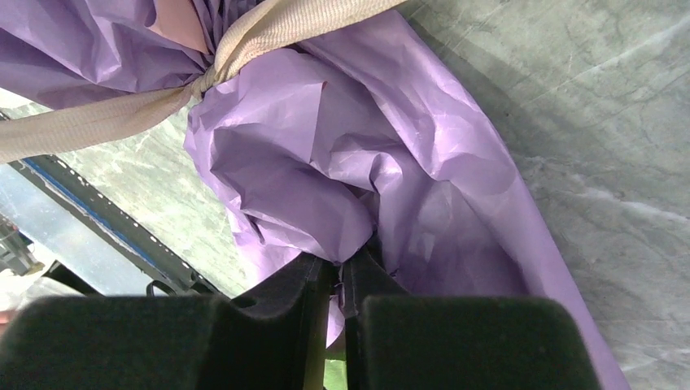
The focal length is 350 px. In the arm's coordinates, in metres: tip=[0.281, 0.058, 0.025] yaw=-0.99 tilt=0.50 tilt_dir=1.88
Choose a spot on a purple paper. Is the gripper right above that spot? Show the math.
Purple paper: at (343, 144)
Going straight down, the gripper lands at: (357, 210)
Gap right in the image ≈ 0.010 m (measured parallel to the ground, though from here the point appears left of the landing spot)
Gap up in the image ≈ 0.056 m
Image right, in the arm's axes = (cos(yaw), sin(yaw)) = (cos(-0.99), sin(-0.99)) = (0.549, -0.836)
Image up, in the arm's axes = (-sin(yaw), cos(yaw)) = (0.836, 0.549)
Move = gap right × image right + gap up × image up = 0.010 × (0.549, -0.836) + 0.056 × (0.836, 0.549) = (0.052, 0.022) m
Goal = tip + move = (0.281, 0.058) + (0.052, 0.022) = (0.333, 0.080) m
Length of the move = √(0.052² + 0.022²) = 0.056 m
Lined up (within 0.02 m)? 0.056 ≥ 0.02, so no
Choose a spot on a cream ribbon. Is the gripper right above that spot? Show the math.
Cream ribbon: at (281, 22)
Going straight down, the gripper lands at: (357, 210)
Gap right in the image ≈ -0.009 m
Gap up in the image ≈ 0.086 m
Image right, in the arm's axes = (cos(yaw), sin(yaw)) = (cos(-0.99), sin(-0.99)) = (0.549, -0.836)
Image up, in the arm's axes = (-sin(yaw), cos(yaw)) = (0.836, 0.549)
Move = gap right × image right + gap up × image up = -0.009 × (0.549, -0.836) + 0.086 × (0.836, 0.549) = (0.067, 0.055) m
Goal = tip + move = (0.281, 0.058) + (0.067, 0.055) = (0.348, 0.113) m
Length of the move = √(0.067² + 0.055²) = 0.087 m
Lined up (within 0.02 m)? 0.087 ≥ 0.02, so no
